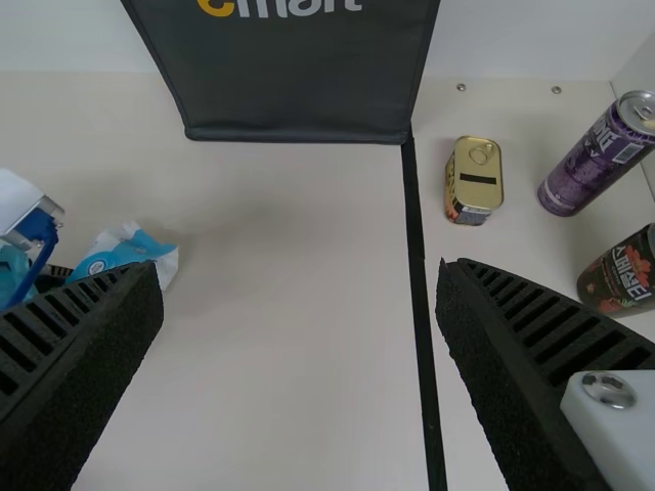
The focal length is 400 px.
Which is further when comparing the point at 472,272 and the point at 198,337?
the point at 198,337

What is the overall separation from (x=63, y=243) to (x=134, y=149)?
0.487 feet

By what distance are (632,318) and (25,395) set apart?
1.784 feet

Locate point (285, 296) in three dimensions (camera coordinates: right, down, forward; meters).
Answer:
(-0.048, 0.057, 0.447)

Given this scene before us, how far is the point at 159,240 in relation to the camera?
1.552ft

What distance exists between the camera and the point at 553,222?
49.5cm

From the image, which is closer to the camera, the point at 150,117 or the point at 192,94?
the point at 192,94

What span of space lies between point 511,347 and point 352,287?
0.377 metres

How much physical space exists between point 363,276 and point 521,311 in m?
0.373

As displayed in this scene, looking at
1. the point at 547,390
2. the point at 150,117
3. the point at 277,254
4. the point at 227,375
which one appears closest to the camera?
the point at 547,390

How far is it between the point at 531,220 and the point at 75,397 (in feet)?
1.707

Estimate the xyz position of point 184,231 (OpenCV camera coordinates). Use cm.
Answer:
(-17.1, -1.6, 47.9)

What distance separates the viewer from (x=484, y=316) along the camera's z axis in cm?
8.7

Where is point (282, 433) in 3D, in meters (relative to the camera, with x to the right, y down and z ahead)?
(-0.044, 0.183, 0.389)

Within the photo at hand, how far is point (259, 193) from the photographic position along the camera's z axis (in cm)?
50.3

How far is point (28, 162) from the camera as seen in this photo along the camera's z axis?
1.695ft

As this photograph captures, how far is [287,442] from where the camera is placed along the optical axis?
386mm

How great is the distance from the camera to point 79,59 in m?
0.569

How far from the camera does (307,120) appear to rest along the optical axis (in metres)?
0.508

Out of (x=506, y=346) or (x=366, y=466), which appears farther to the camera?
(x=366, y=466)

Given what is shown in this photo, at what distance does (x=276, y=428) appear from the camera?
39.1 centimetres

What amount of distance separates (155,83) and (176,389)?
0.429 metres

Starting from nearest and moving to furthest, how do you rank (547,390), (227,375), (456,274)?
(547,390)
(456,274)
(227,375)
